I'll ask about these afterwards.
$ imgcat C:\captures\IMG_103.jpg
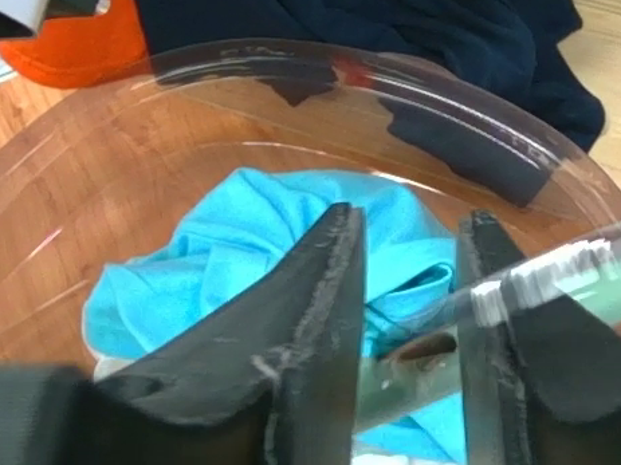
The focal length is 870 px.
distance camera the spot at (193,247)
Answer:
Somewhere near 475 millimeters.
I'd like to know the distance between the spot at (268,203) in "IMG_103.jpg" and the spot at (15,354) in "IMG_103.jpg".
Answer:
About 234 millimeters, straight-line.
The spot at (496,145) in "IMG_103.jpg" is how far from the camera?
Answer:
I'd say 562 millimeters.
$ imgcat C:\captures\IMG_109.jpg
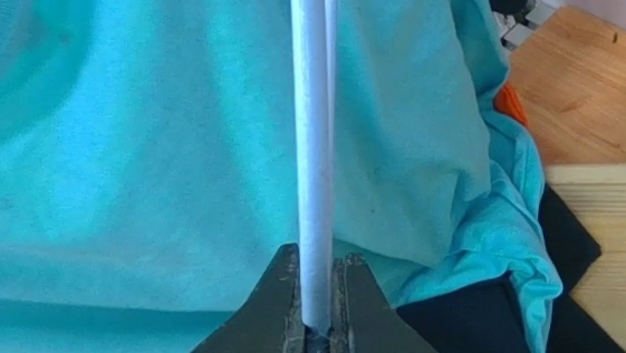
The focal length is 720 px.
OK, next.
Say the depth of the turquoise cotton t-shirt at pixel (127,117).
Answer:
I'd say 249 millimeters.
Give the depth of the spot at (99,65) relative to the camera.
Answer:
I'd say 242 millimeters.
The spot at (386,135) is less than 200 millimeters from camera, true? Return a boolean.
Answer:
false
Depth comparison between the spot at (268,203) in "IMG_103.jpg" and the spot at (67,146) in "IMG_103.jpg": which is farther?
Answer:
The spot at (67,146) in "IMG_103.jpg" sits farther back.
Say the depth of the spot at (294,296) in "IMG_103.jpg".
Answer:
It's roughly 104 millimeters from the lens.
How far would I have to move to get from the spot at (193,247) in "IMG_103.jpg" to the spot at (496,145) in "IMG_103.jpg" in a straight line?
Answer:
roughly 214 millimeters
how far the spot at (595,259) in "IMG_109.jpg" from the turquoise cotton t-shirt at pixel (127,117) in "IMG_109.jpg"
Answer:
Just about 378 millimeters.
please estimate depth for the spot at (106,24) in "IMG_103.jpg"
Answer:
The spot at (106,24) in "IMG_103.jpg" sits about 549 millimeters away.
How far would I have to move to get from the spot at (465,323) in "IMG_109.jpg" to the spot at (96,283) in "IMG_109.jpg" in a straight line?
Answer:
They're about 253 millimeters apart.
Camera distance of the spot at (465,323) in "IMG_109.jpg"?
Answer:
Roughly 452 millimeters.
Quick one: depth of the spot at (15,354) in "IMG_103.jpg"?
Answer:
614 millimeters, roughly.
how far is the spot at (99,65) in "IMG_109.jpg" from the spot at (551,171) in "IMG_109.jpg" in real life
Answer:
roughly 370 millimeters
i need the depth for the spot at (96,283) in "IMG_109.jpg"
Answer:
It's 283 millimeters away.
